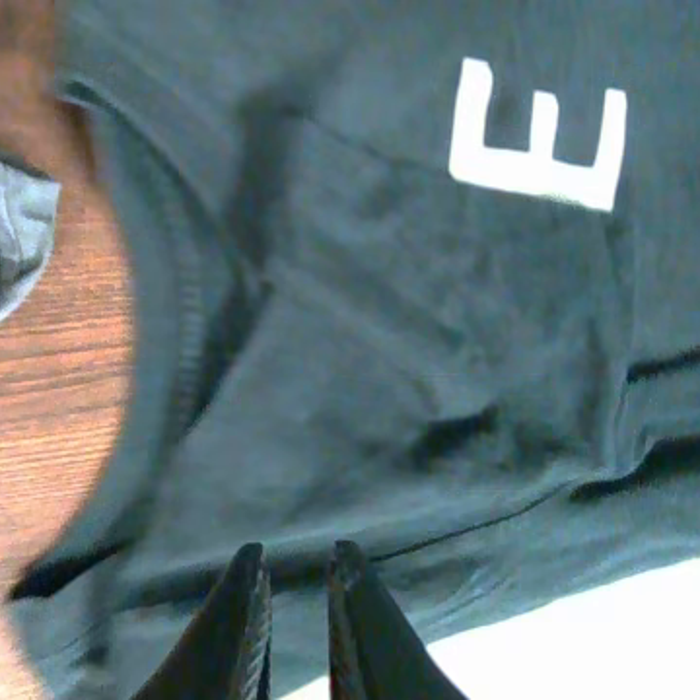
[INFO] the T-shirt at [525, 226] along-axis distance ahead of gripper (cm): 19.3
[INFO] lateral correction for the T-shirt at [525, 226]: right
